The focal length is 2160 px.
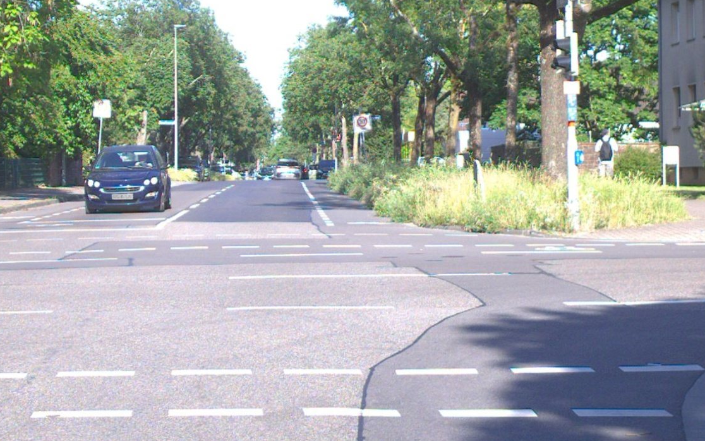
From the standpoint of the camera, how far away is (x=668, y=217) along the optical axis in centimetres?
3393

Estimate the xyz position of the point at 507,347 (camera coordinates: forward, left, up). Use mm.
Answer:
(14972, -1071, -866)

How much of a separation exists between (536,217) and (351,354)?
62.3 ft

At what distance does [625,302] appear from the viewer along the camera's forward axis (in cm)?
1920

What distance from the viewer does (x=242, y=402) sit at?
12.0 metres

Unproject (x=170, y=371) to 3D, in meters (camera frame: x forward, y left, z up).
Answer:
(13.67, 1.15, -0.94)

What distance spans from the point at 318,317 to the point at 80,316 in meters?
2.01

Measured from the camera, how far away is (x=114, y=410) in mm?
11622

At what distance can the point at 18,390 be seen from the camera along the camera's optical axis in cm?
1272

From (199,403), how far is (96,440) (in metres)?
1.46

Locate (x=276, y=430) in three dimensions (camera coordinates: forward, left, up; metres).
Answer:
(10.85, 0.38, -1.04)

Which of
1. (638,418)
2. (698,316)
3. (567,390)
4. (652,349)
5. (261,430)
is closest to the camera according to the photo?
(261,430)

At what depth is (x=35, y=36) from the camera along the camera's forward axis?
173ft

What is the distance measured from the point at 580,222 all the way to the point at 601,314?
50.0 ft

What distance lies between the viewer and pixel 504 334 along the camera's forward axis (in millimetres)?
15917

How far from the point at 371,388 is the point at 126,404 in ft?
5.04

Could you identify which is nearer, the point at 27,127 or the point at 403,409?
the point at 403,409

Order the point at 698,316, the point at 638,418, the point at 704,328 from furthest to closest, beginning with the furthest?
the point at 698,316
the point at 704,328
the point at 638,418

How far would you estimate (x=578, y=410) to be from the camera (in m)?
11.7

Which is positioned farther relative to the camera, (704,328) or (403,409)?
(704,328)

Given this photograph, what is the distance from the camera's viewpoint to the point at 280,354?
14547mm

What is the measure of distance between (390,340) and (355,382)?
2.52 metres
